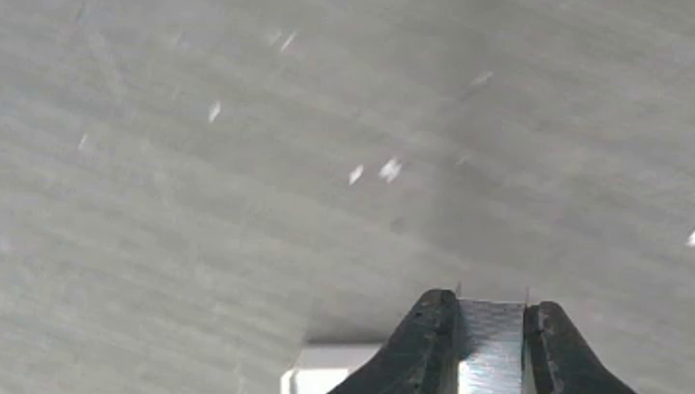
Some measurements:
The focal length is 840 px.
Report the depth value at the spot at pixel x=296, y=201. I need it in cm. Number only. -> 20.0
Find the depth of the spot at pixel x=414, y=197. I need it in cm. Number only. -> 19.2
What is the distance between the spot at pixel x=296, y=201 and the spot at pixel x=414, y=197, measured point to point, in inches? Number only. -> 1.1
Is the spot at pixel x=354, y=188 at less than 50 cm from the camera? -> yes
